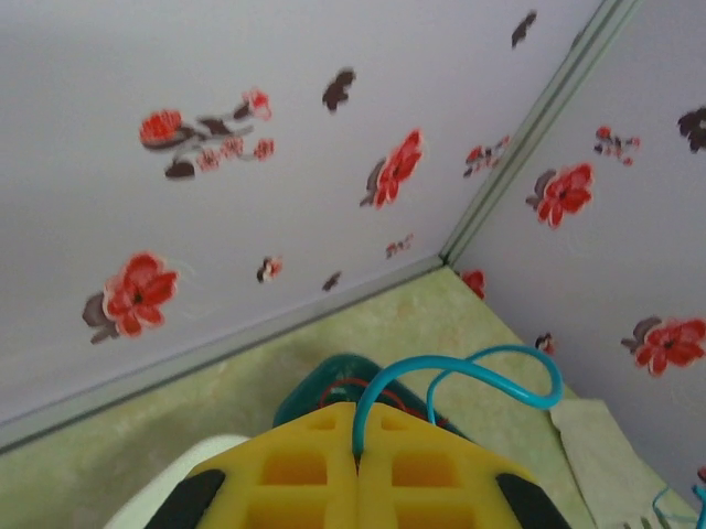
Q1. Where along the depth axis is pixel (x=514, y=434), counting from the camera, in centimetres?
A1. 59.9 cm

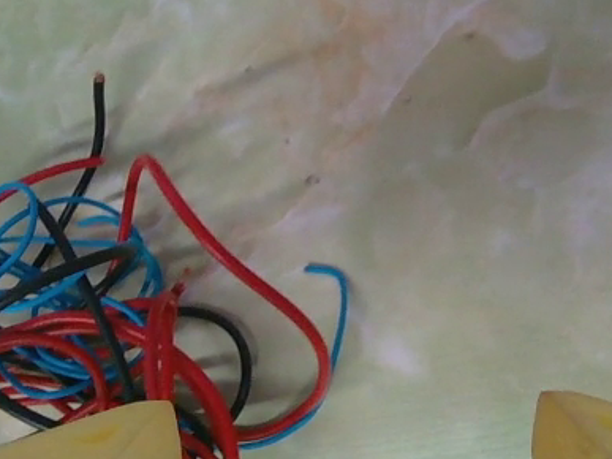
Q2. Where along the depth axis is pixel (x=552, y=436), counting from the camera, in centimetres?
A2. 8.6 cm

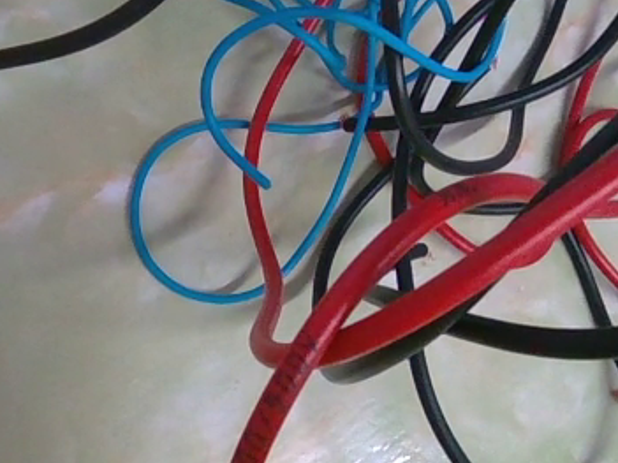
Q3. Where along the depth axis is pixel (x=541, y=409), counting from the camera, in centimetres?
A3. 18.4 cm

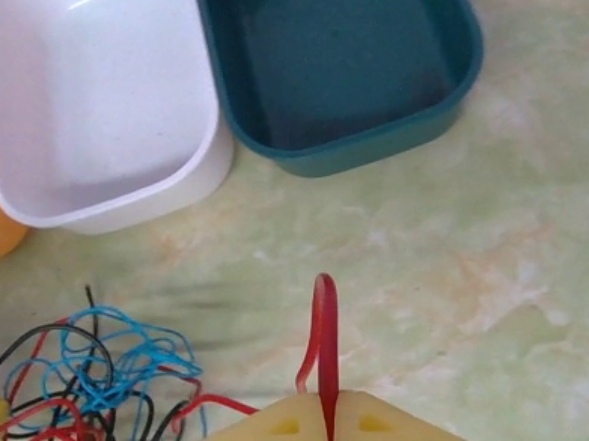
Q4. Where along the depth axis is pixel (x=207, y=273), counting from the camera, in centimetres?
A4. 40.8 cm

